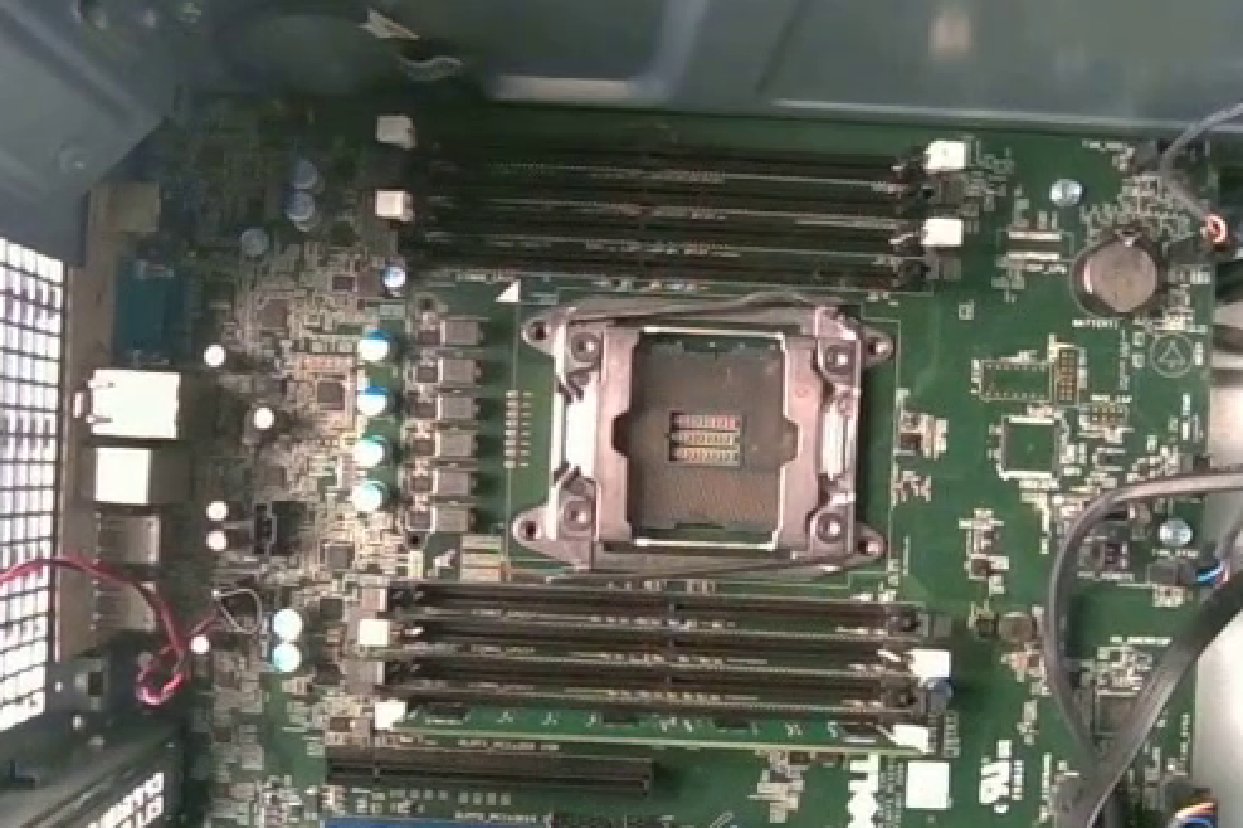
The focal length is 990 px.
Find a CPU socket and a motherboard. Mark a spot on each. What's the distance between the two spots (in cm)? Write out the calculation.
CPU socket: at (703, 436), depth ≈ 27.8 cm
Motherboard: at (647, 459), depth ≈ 27.7 cm
Gap across the image ≈ 1.7 cm
Depth gap = 27.8 - 27.7 = 0.1 cm
Total distance = sqrt(gap across the image^2 + depth gap^2) = sqrt(1.7^2 + 0.1^2) = 1.7 cm
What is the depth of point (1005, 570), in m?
0.280
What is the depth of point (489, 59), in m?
0.260
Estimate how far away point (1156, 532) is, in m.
0.278
